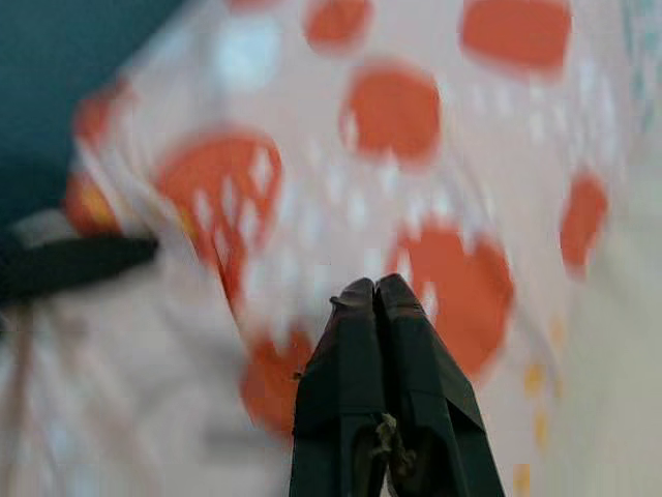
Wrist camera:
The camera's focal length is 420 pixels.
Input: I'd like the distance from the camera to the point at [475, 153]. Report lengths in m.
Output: 0.20 metres
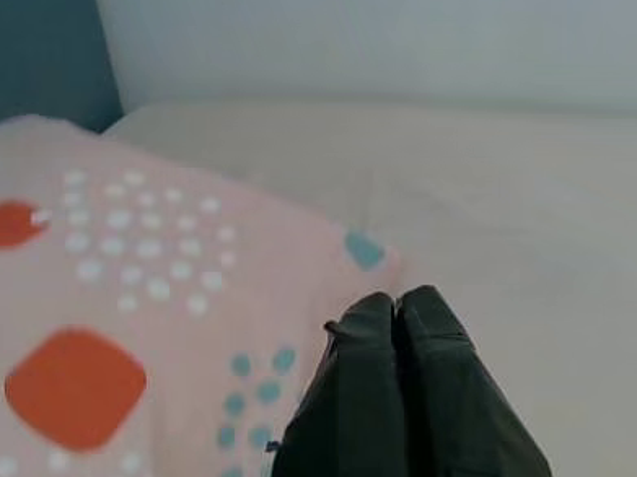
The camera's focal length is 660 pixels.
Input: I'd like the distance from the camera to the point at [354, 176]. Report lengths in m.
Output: 0.71 metres
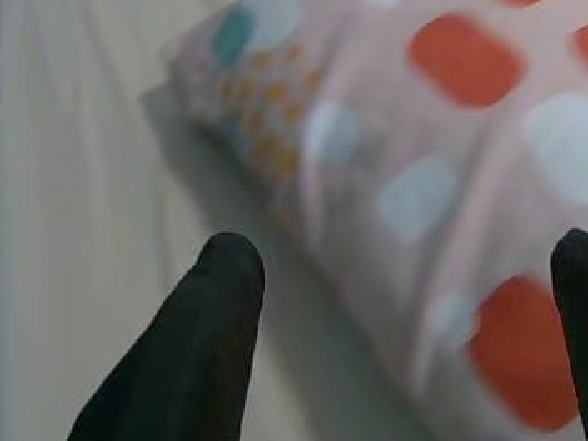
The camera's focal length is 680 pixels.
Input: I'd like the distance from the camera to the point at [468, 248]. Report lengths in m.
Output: 0.30 metres
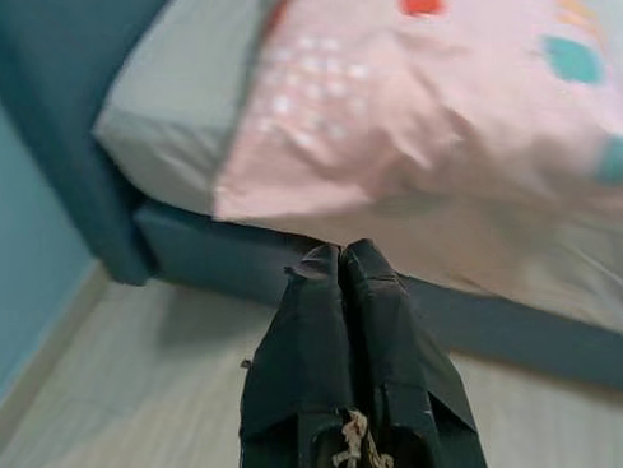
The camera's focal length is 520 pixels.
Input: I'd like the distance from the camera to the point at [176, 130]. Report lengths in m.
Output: 0.65 metres
